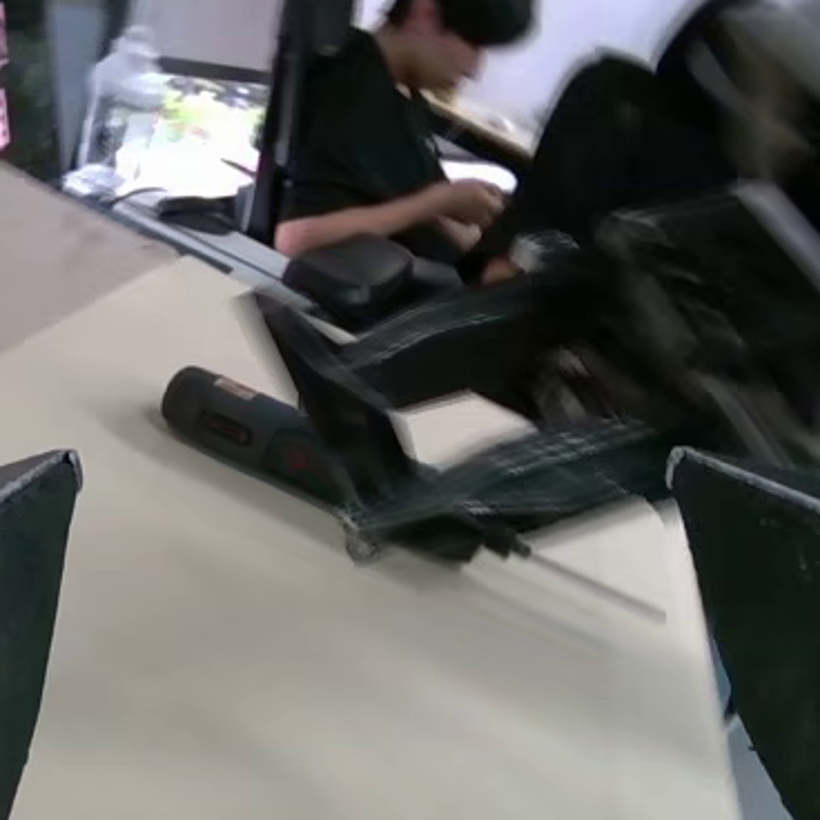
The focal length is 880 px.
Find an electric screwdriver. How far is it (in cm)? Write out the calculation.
Location: (255, 431)
Edge pixels: (244, 469), (275, 400)
Span in pixels = sqrt((275 - 244)^2 + (469 - 400)^2) = 76 px
Physical span: about 3.6 cm
Distance from the camera = focal length * physical span / span in pixels = 880 * 3.6 / 76 = 41.7 cm
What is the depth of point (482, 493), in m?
0.147
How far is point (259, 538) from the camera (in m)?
0.388
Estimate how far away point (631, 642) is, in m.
0.428
